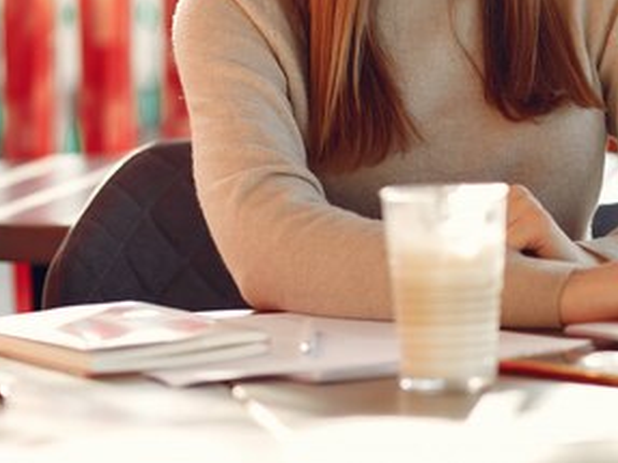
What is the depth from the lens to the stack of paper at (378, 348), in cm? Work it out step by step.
Edge pixels: (149, 373), (582, 340)
Real span across the line of sight ≈ 27.9 cm
Apparent span = √((582 - 149)² + (373 - 340)²) = 434 px
Focal length ≈ 2070 px
Depth = focal length × real span / apparent span = 2070 × 27.9 / 434 = 133.1 cm
